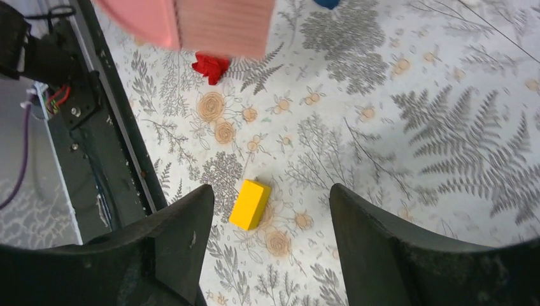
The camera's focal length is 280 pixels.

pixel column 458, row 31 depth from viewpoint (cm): 26.9
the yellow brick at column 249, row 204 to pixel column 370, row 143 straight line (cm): 14.1
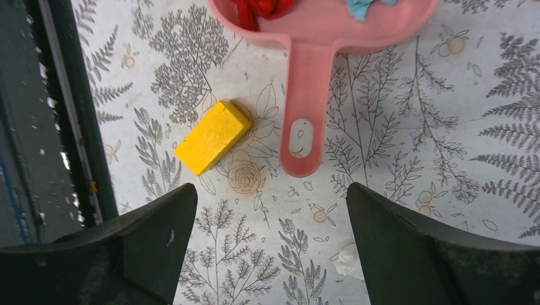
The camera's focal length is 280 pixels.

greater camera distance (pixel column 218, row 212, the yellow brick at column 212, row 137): pixel column 218, row 212
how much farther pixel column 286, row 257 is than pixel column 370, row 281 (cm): 10.5
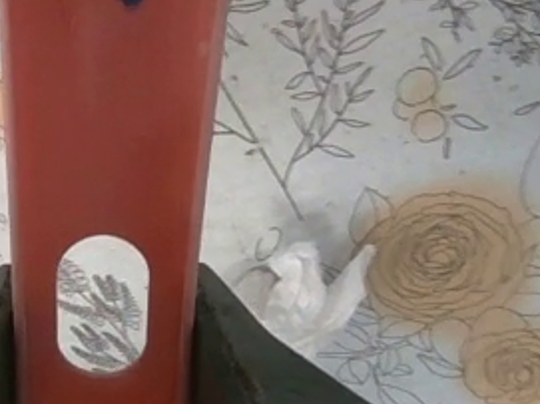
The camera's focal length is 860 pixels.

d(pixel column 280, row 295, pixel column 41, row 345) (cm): 11.2
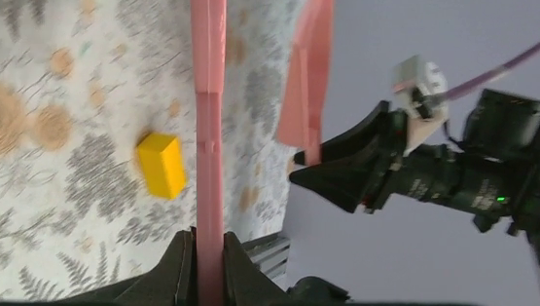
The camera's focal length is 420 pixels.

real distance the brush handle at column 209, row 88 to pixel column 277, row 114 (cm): 55.0
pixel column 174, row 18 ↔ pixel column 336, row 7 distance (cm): 58.9
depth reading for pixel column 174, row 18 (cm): 35.6
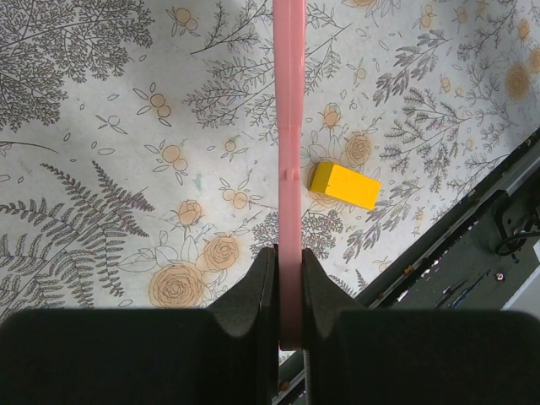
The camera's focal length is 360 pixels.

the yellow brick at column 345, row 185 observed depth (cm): 28.7
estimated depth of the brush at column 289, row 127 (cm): 11.7
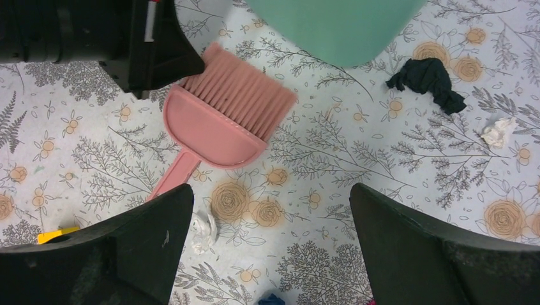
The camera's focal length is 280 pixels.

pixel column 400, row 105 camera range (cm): 29.3
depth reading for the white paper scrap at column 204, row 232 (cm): 27.3
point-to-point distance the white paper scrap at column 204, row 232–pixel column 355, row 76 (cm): 22.8
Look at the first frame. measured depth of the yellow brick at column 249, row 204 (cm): 29.4
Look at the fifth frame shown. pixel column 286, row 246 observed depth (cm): 12.0
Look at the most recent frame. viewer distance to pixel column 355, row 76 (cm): 29.9
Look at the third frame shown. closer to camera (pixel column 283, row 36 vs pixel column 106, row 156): pixel column 106, row 156
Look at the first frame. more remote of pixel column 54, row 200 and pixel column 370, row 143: pixel column 54, row 200
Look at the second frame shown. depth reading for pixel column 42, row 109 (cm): 22.5
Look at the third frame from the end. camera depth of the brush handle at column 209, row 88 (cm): 12.1
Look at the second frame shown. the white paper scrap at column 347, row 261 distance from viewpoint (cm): 19.8
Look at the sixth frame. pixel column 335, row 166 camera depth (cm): 28.9
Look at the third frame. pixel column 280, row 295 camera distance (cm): 22.4
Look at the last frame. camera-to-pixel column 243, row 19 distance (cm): 31.4
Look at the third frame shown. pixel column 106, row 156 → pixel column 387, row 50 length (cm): 11.3
